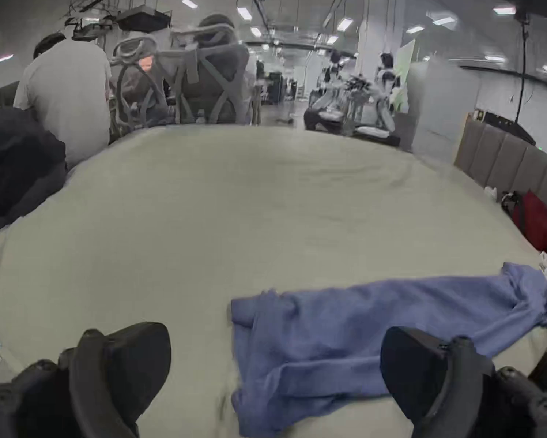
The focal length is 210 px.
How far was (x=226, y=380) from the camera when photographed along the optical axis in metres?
0.188

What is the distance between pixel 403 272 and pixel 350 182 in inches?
13.14

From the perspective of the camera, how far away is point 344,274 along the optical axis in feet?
1.055

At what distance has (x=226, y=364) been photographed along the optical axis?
205 mm

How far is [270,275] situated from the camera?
1.037ft

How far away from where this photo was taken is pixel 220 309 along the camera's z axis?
0.265 m

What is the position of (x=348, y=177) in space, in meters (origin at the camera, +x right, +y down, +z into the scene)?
(0.235, -0.132, 0.618)

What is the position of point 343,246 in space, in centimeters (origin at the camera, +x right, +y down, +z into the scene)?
(13.1, 5.1, 37.6)

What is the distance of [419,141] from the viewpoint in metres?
2.611

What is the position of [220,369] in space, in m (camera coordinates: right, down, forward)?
(-0.064, 0.177, 0.199)

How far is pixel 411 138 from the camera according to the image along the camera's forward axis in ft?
8.838

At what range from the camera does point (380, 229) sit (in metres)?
0.421

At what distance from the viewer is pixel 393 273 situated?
32.4cm
